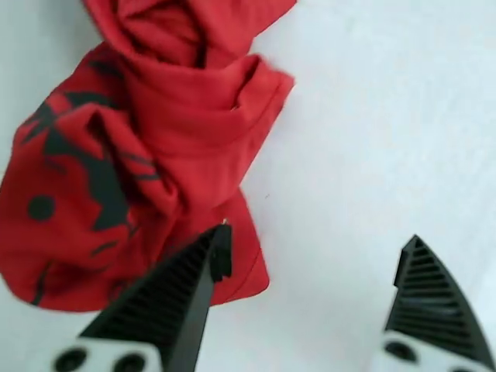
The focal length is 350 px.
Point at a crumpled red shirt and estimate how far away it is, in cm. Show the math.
Pixel: (155, 140)
Edges: (11, 156), (255, 156)
Apparent size = 255 - 11 = 244 px
Physical size ~ 9.7 cm
Depth = focal length * physical size / apparent size = 350 * 9.7 / 244 = 13.9 cm
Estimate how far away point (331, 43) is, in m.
0.170
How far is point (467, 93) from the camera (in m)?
0.166
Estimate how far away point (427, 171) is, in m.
0.178
